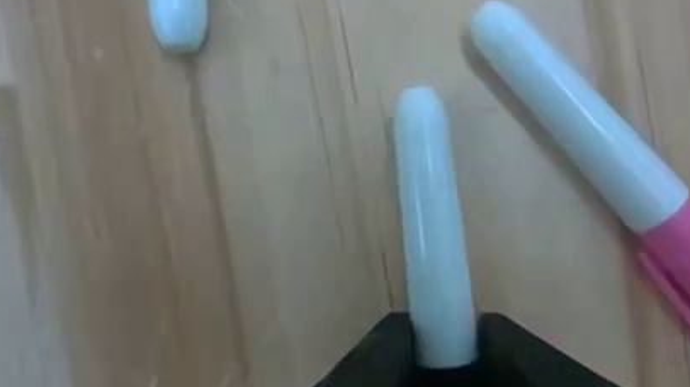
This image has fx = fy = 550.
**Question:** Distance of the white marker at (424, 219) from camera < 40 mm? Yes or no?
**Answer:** No.

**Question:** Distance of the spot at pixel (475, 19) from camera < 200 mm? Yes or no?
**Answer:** Yes.

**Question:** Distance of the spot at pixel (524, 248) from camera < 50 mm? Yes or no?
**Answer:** No.

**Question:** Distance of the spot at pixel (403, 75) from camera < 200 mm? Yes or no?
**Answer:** Yes.

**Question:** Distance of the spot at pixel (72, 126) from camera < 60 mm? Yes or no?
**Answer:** No.

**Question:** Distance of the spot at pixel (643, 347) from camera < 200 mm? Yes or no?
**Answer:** Yes.

